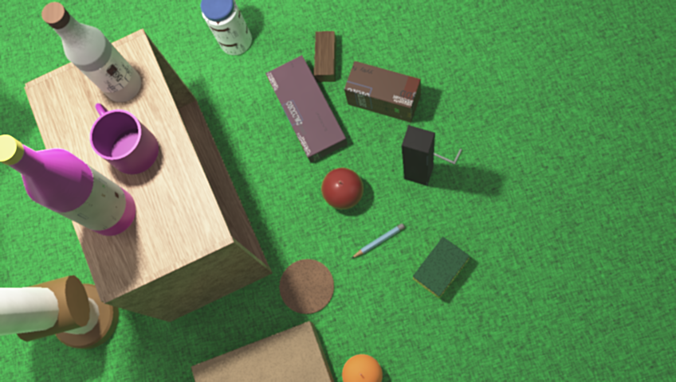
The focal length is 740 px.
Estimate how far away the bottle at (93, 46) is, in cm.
104.7
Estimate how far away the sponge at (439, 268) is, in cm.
133.8
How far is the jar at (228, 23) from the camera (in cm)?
141.3
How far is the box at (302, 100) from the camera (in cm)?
148.0
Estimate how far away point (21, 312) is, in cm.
106.5
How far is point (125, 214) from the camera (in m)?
1.07
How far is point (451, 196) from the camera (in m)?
1.36
